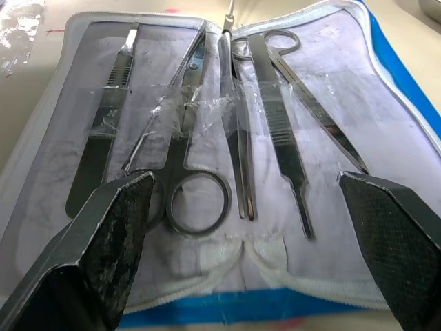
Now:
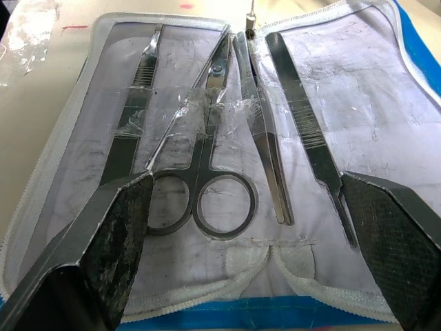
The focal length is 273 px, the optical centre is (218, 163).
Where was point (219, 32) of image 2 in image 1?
[196, 30]
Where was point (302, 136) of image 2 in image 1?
[274, 133]
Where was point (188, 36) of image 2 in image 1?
[165, 35]
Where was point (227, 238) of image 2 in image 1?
[200, 236]
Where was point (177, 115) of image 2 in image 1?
[153, 114]
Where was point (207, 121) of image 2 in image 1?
[182, 119]
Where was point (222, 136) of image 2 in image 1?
[198, 134]
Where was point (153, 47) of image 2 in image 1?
[129, 46]
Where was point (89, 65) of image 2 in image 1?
[63, 65]
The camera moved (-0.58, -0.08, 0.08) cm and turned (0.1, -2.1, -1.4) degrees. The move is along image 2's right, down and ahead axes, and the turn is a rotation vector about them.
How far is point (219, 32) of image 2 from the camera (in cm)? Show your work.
In image 1: (196, 30)
Lens distortion: small
Corrected for the turn = (196, 30) rotated by (-0.1, 2.1, 1.4) degrees = (209, 30)
Parallax in x = 209 - 219 = -10 px
Pixels from centre = 209 - 218 = -9 px
Depth = (focal length * move right - pixels from centre * move ahead) / parallax = (273 * (-0.58) - (-9) * 0.08) / (-10) = (-158.34 - (-0.72)) / (-10) = -157.62 / (-10) = 15.8 cm
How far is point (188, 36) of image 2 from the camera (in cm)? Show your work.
In image 1: (165, 35)
Lens distortion: small
Corrected for the turn = (165, 35) rotated by (-0.1, 2.1, 1.4) degrees = (178, 35)
Parallax in x = 178 - 188 = -10 px
Pixels from centre = 178 - 218 = -40 px
Depth = (focal length * move right - pixels from centre * move ahead) / parallax = (273 * (-0.58) - (-40) * 0.08) / (-10) = (-158.34 - (-3.2)) / (-10) = -155.14 / (-10) = 15.5 cm
